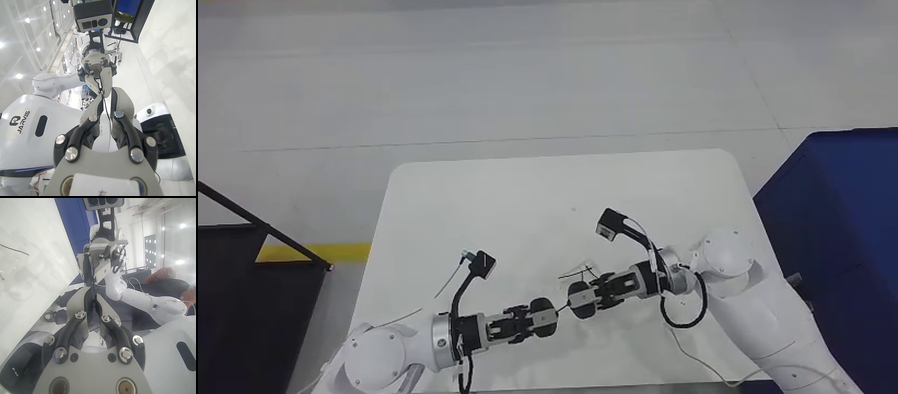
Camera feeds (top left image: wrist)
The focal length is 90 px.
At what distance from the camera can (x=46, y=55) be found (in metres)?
4.66

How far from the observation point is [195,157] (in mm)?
178

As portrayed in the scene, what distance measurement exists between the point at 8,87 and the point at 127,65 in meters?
4.15

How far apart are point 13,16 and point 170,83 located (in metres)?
4.70

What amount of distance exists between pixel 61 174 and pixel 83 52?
0.28 metres

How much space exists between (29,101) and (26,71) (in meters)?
4.53

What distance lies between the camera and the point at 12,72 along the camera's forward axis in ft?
10.38

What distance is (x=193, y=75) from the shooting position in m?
0.19

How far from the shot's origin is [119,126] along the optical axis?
3.19 inches

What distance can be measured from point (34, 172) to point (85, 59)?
397mm

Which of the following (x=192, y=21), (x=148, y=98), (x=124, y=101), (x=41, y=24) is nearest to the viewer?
(x=124, y=101)

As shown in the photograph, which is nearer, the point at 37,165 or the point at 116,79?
the point at 37,165

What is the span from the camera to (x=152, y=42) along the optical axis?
1.181 feet

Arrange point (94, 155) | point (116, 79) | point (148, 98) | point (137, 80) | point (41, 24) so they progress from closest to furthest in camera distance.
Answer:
point (94, 155), point (148, 98), point (137, 80), point (116, 79), point (41, 24)

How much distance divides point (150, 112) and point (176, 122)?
540 millimetres

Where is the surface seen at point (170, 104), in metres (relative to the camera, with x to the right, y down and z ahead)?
(0.225, 0.020, 0.260)

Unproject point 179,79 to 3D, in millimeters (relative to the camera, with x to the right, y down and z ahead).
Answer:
(232, -51, 231)

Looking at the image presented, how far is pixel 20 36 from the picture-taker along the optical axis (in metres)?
3.08

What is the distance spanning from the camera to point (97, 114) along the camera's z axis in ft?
0.32

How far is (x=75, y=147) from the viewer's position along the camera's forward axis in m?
0.06

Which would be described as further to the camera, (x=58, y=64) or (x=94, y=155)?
(x=58, y=64)

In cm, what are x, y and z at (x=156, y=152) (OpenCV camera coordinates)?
(4.3, 4.0, 6.2)

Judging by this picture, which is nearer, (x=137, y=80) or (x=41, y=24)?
(x=137, y=80)
